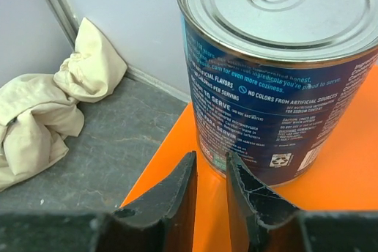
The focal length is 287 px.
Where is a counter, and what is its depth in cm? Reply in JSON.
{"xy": [361, 187], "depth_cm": 17.8}
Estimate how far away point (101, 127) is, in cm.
62.4
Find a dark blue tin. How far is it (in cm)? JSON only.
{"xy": [273, 106], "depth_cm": 10.9}
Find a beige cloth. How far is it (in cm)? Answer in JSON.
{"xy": [40, 114], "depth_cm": 52.7}
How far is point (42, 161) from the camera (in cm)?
52.8
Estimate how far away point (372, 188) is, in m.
0.177
